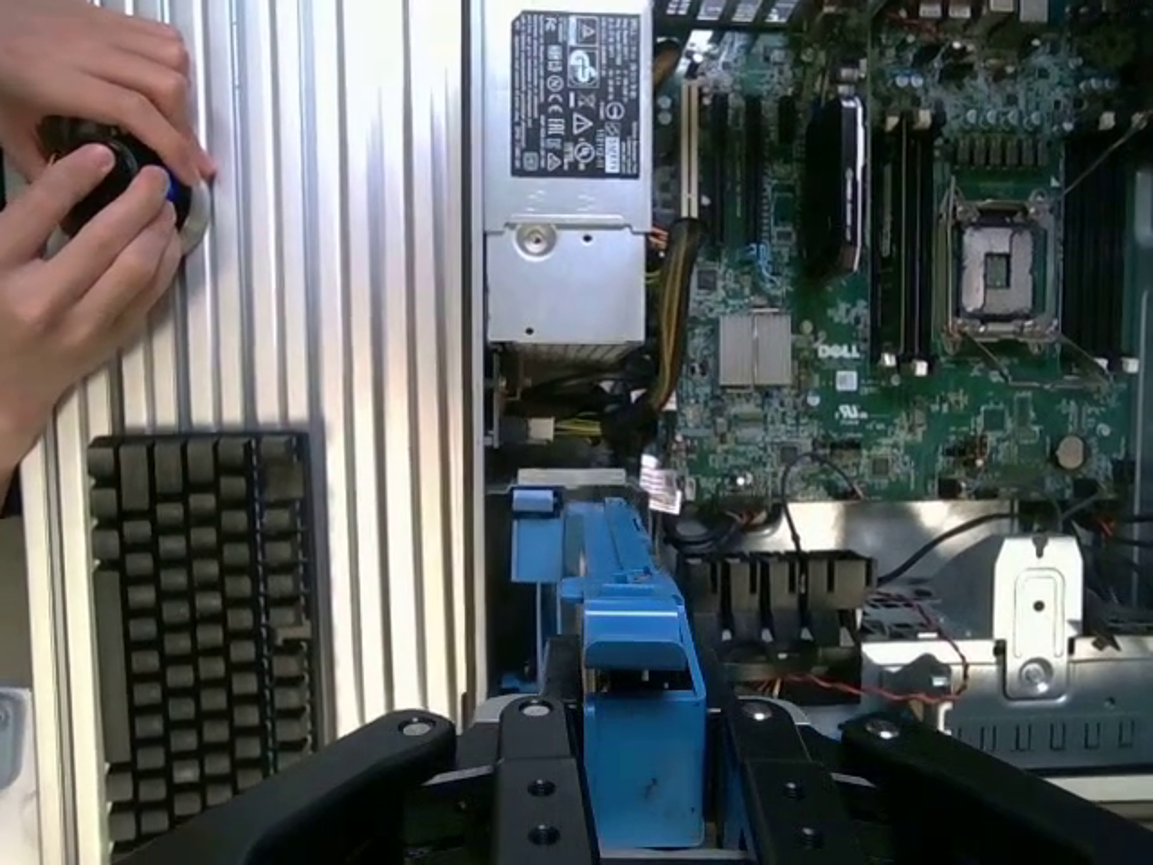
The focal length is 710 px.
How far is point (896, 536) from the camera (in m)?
0.455
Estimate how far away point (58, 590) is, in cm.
44.2
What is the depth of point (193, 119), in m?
0.434
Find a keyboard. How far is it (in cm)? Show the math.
Pixel: (191, 613)
Opposite edges: (100, 643), (313, 633)
Apparent size = √((313 - 100)² + (643 - 633)²) = 213 px
True size ≈ 12.0 cm
Depth = focal length × true size / apparent size = 710 × 12.0 / 213 = 40.0 cm
